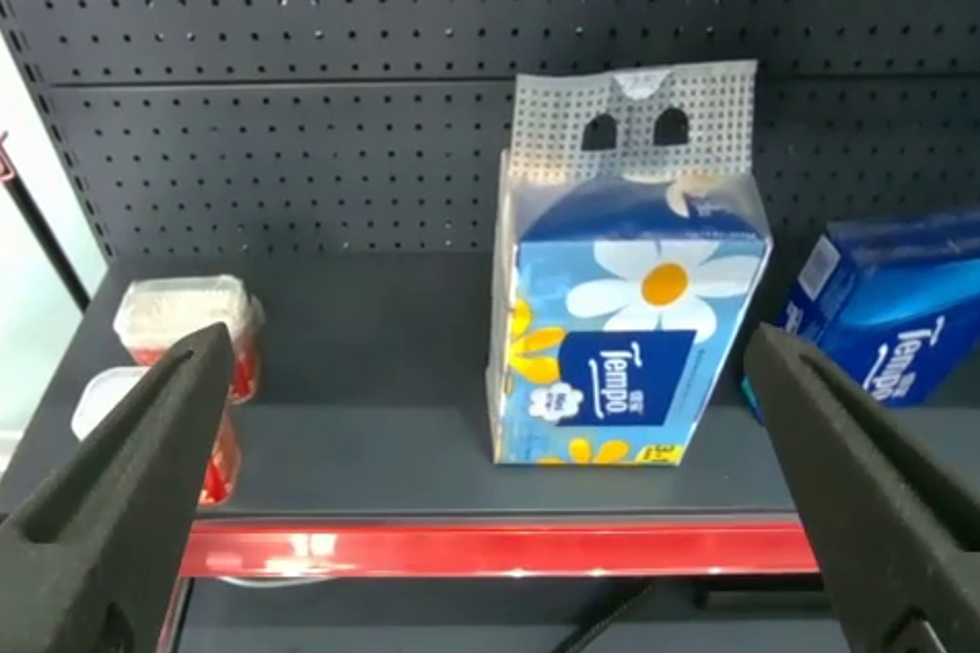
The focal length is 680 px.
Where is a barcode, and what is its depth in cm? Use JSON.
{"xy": [822, 260], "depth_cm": 43.9}
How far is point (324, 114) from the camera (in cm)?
56.0
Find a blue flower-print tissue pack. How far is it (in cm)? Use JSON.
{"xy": [631, 219], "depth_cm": 35.3}
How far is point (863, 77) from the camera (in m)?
0.537
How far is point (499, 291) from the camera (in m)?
0.417
